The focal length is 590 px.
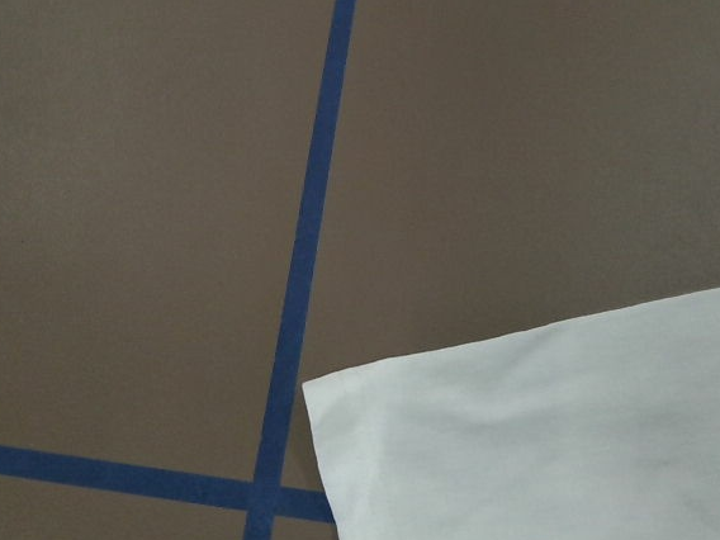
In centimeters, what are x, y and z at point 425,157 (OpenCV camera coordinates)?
(2.9, -4.9, 26.0)

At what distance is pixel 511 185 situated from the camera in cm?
25.8

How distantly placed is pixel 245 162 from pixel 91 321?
0.09 m

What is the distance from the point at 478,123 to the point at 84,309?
186 mm

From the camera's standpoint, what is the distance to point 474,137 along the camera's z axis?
0.27m

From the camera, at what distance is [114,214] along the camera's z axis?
0.25 metres

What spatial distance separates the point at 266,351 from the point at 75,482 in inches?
3.26

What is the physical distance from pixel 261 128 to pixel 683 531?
228 mm

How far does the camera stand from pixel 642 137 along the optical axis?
0.879ft

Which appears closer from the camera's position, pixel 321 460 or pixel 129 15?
pixel 321 460

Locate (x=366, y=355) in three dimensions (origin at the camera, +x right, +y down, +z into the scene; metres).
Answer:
(0.003, 0.034, 0.231)

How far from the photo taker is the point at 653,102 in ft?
0.90

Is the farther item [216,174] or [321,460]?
[216,174]

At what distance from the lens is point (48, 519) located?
0.678 ft

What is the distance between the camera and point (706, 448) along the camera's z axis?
0.713ft

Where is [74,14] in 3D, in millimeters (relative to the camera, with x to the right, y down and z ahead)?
(-137, -122, 279)

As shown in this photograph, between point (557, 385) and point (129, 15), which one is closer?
point (557, 385)

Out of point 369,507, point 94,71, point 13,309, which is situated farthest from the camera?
point 94,71

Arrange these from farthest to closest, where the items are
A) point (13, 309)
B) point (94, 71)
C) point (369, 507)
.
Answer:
point (94, 71)
point (13, 309)
point (369, 507)

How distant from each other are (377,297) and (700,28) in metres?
0.21

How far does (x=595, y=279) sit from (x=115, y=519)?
206 mm

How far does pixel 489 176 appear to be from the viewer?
0.848 ft

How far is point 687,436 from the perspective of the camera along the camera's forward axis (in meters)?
0.22
